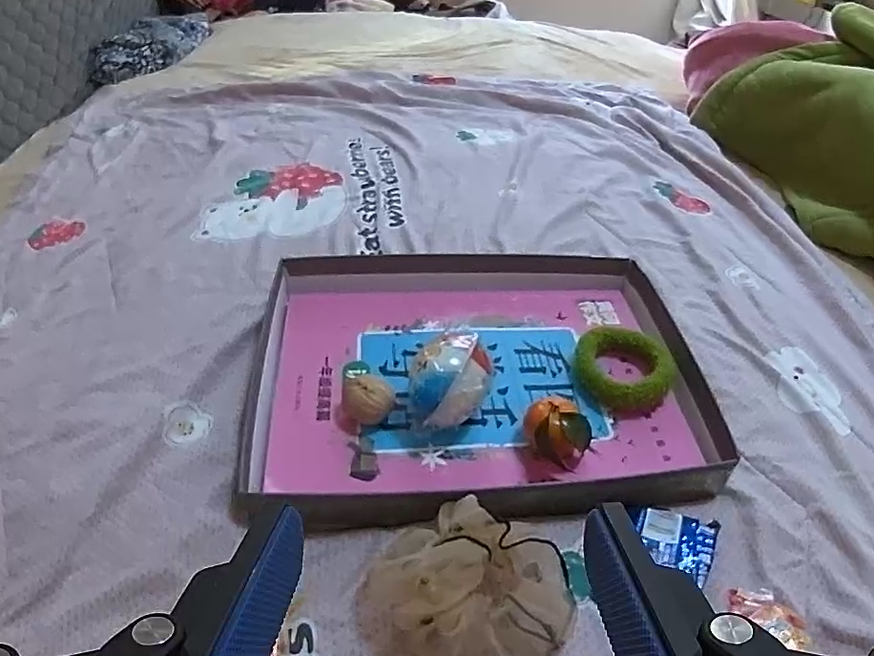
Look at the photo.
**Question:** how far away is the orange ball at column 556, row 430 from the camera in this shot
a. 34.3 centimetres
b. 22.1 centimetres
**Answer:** a

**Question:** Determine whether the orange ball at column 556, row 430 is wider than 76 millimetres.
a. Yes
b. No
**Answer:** b

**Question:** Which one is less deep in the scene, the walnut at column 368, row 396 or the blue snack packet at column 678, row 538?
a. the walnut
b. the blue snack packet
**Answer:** b

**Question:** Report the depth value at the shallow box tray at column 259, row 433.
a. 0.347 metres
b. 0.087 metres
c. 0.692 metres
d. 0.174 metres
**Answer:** a

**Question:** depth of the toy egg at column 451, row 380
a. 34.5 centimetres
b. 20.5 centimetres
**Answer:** a

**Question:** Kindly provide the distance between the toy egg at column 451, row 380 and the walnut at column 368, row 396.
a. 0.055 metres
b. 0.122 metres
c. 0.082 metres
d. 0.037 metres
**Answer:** a

